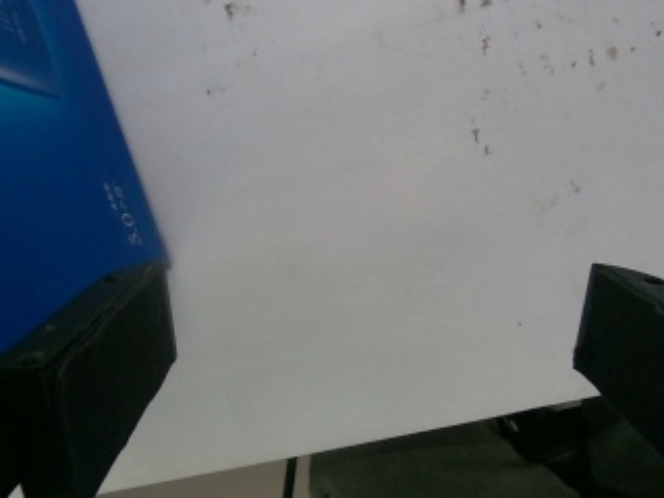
Depth-wise, which is further back, point column 333, row 295 or point column 117, row 301?
Point column 333, row 295.
Less than 49 cm from the camera: is that where point column 341, row 108 is?
Yes.
Report the depth value at point column 104, row 303. Report lengths in cm.
7.8 cm.
For point column 436, row 183 and point column 69, row 96, how much farther from the camera is the first, in cm?
3.7 cm.
Estimate how far from the lens point column 245, row 86 is. Report lengths in cm.
24.1 cm.
What is the Euclidean distance between point column 333, row 295 and point column 104, row 303, in cm?
18.7 cm.
